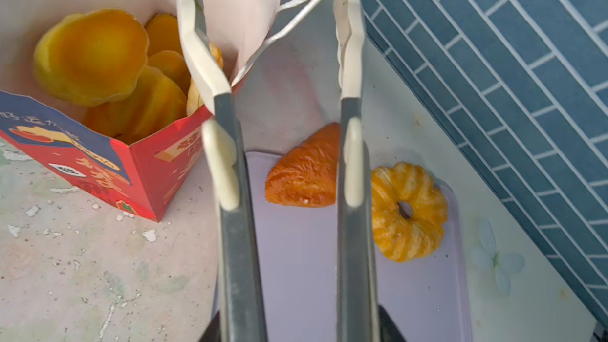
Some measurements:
Operator: Give the pixel coordinates of a tall red paper gift bag.
Robot: (143, 153)
Operator: Find a red-brown toy croissant and give the pixel.
Robot: (303, 168)
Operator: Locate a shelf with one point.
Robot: No shelf visible
